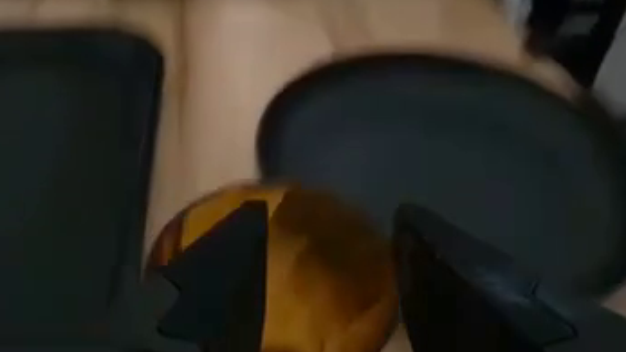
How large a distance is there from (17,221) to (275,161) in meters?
0.166

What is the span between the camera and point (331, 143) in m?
0.421

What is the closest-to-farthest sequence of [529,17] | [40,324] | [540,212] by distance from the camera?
[40,324] → [540,212] → [529,17]

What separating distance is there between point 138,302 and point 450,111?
1.340 ft

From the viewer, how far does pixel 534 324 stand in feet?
0.208

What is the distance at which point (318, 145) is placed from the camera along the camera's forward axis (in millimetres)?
418

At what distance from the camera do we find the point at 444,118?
448 millimetres

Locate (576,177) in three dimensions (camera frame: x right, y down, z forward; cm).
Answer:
(17.9, 0.1, 40.6)

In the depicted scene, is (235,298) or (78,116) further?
(78,116)

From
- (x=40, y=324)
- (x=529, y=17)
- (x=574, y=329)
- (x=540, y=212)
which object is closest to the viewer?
(x=574, y=329)

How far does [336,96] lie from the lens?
1.460 ft

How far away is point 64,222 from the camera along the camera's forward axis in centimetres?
35.2

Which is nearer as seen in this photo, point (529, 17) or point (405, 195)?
point (405, 195)

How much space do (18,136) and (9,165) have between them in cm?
2.9

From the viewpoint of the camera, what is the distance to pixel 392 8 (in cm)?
59.1

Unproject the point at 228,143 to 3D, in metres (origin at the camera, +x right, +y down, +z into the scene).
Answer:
(-0.062, -0.024, 0.421)

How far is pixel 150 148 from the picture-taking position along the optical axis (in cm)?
39.8

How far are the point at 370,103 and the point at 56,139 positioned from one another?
233mm

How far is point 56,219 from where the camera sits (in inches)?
13.94

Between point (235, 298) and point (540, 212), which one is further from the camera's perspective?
point (540, 212)

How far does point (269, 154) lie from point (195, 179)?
0.173ft

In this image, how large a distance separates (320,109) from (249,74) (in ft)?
0.282

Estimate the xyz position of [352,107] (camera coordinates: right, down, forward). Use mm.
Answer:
(30, -53, 444)
